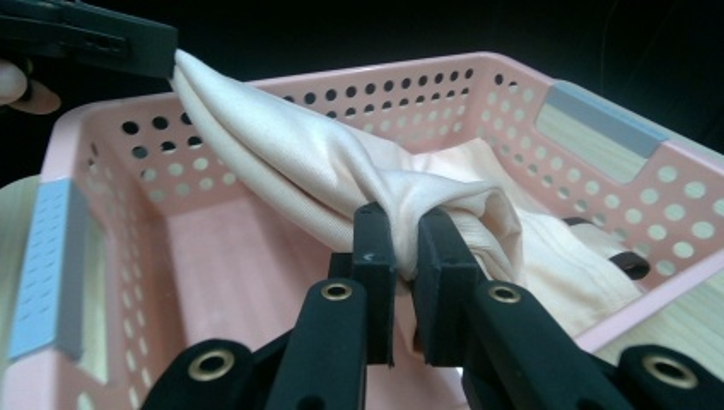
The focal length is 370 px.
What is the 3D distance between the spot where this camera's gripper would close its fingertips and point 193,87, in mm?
114

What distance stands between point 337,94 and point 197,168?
10.3cm

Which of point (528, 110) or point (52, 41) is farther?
point (528, 110)

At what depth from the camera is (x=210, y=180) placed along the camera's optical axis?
24.4 centimetres

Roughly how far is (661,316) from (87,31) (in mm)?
334

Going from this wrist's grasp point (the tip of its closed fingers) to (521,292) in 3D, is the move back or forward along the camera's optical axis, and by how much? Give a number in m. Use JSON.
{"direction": "back", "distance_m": 0.045}

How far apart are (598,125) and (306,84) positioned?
189mm

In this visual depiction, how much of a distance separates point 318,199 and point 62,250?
0.292ft

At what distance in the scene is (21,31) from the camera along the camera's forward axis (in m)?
0.147

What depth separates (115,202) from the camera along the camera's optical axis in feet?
0.637

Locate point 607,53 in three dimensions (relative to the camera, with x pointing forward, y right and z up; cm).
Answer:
(124.5, 83.0, 51.1)

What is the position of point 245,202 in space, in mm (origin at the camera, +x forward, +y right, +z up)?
(263, -82, 2)

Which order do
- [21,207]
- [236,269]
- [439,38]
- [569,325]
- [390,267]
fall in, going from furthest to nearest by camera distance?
[439,38] → [21,207] → [236,269] → [569,325] → [390,267]

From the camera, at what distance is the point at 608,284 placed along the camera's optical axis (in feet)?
0.653

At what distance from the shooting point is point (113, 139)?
202mm

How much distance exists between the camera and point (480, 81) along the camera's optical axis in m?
0.304

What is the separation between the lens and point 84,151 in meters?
0.172

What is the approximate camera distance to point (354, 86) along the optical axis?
0.254 metres

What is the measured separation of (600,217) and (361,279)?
0.234 meters

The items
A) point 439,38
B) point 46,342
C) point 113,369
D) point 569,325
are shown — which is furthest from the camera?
point 439,38

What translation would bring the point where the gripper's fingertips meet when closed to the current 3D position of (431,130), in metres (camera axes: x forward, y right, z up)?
(0.199, 0.050, 0.069)

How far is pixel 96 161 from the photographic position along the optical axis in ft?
0.602

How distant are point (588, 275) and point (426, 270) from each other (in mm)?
170

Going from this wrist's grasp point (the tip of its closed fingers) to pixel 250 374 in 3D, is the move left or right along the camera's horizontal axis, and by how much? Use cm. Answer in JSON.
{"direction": "left", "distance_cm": 2.4}

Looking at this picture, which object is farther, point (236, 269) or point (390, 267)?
point (236, 269)

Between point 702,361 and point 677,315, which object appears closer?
point 702,361

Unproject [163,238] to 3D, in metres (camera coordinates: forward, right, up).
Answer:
(0.234, -0.126, -0.021)
